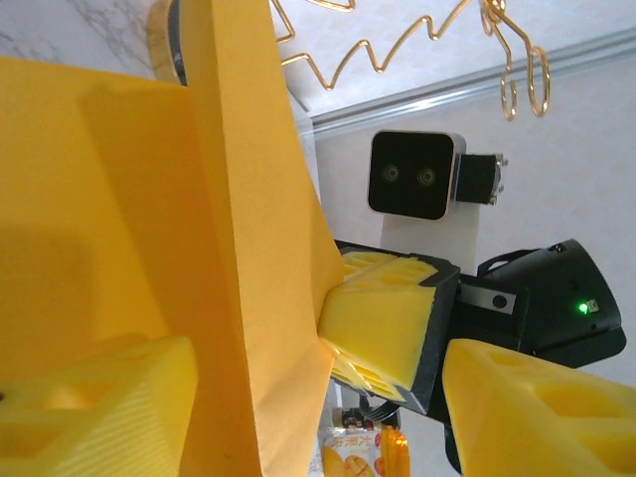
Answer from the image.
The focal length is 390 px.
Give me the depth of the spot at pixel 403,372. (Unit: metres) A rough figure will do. 0.12
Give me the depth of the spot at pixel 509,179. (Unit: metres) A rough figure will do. 0.70
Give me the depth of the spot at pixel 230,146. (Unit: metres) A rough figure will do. 0.07
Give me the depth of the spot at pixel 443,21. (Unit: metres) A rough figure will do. 0.57
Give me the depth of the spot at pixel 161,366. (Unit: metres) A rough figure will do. 0.08
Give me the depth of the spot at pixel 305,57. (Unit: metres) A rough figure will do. 0.63
